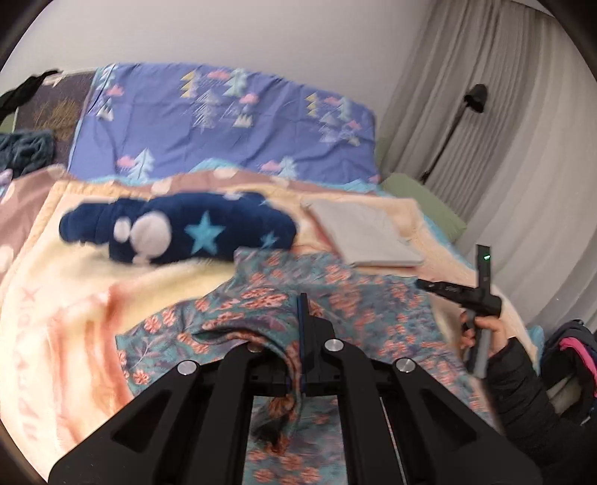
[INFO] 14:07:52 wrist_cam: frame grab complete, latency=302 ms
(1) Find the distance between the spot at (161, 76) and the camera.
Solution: 0.600 meters
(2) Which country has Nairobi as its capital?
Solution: Kenya
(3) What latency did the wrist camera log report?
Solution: 302 ms
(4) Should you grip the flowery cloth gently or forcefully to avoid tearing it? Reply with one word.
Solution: Gently
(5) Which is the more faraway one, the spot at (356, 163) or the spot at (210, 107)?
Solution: the spot at (356, 163)
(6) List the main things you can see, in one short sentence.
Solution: I can see a floral cloth, a navy roll with stars, patterned bedding, a flat grey item, curtains, and a hand holding a black device.
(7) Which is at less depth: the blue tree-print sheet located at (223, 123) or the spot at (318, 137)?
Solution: the blue tree-print sheet located at (223, 123)
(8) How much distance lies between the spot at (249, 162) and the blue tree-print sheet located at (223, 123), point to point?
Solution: 0.199 meters
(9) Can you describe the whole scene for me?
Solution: I see a bed or similar soft surface covered with several layers of patterned fabric, with a floral cloth spread out in front of my gripper. On the right, a hand in a dark sleeve holds a black device, and pale curtains hang behind it. A dark lamp-like object stands near the curtains.
